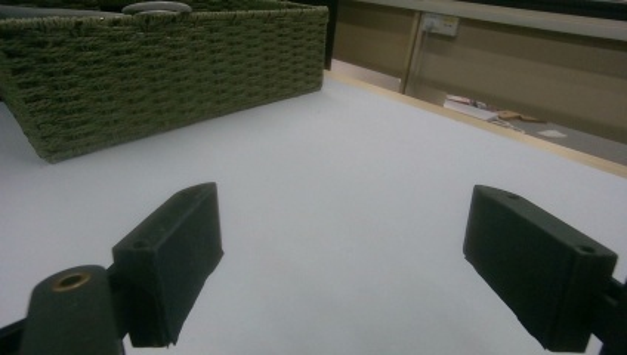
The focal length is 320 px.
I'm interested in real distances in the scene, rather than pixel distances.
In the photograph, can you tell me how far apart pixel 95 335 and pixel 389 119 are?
0.42 meters

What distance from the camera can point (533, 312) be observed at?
3.15 inches

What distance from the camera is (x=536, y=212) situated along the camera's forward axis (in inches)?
3.36

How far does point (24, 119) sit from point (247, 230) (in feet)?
0.75

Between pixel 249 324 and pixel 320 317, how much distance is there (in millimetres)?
40

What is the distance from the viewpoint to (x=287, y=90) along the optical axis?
47.2cm

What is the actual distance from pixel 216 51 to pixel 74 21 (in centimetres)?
13.5

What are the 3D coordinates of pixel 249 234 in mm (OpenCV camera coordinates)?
(-47, 42, 239)

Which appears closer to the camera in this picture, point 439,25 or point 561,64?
point 561,64

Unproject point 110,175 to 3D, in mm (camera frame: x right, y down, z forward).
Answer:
(-186, -2, 292)

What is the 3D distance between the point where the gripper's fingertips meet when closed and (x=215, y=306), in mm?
121

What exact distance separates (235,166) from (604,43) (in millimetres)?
1107

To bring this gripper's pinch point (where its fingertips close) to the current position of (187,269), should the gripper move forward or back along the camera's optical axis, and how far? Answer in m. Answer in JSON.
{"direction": "back", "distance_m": 0.032}

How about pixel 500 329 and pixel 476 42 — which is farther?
pixel 476 42

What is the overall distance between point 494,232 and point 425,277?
5.16 inches

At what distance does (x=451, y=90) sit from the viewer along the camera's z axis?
3.929 ft

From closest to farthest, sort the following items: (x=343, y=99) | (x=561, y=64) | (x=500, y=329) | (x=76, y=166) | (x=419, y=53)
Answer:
(x=500, y=329)
(x=76, y=166)
(x=343, y=99)
(x=561, y=64)
(x=419, y=53)

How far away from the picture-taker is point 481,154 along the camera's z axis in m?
0.36

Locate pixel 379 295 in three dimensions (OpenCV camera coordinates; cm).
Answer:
(4.1, 7.3, 20.0)

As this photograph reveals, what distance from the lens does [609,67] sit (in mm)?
897

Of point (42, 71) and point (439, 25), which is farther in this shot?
point (439, 25)

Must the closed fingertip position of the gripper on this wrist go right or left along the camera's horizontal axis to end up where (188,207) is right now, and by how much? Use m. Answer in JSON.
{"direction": "left", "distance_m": 0.042}

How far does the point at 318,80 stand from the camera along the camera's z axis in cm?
50.8

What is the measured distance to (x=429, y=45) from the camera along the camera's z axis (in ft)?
3.86

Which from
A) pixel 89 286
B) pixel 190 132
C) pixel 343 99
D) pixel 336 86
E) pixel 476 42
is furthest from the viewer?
pixel 476 42

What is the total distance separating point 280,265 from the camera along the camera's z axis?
0.706ft

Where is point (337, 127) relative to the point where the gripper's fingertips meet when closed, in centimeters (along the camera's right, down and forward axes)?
(2.2, -6.8, 29.0)
